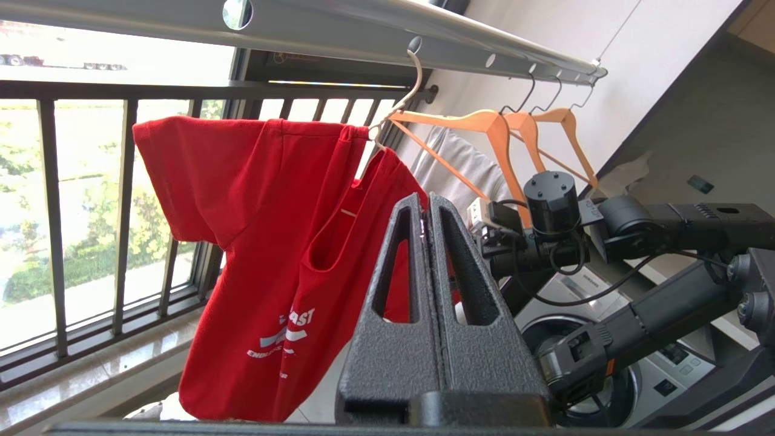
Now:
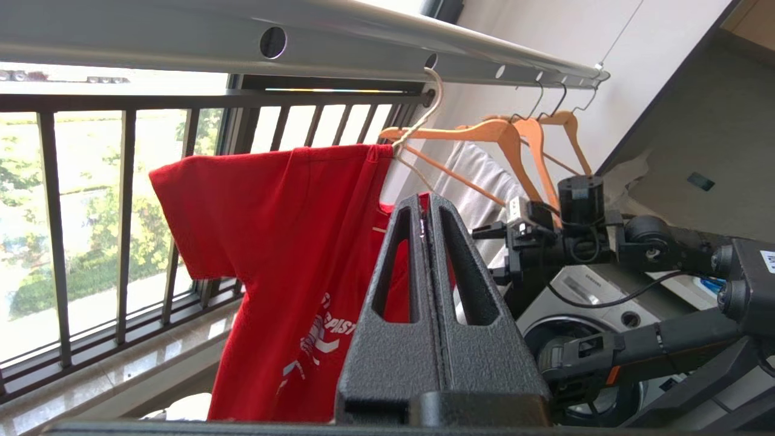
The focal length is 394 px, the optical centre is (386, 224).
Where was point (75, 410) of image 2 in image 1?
[71, 401]
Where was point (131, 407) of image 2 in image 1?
[126, 398]
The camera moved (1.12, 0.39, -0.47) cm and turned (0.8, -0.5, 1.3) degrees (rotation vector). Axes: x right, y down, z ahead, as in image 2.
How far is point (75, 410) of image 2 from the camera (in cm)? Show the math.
In image 1: (71, 401)
Lens distortion: small
Without the rotation = (71, 401) rotated by (-0.8, 0.5, -1.3) degrees = (79, 413)
Shift in x = 79 − 75 = 4 px, too small to triangulate
Estimated depth ≈ 96.8 cm
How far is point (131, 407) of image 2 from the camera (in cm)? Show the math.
In image 1: (126, 398)
Lens distortion: small
Without the rotation = (126, 398) rotated by (-0.8, 0.5, -1.3) degrees = (133, 409)
Shift in x = 133 − 131 = 2 px, too small to triangulate
Estimated depth ≈ 112.7 cm
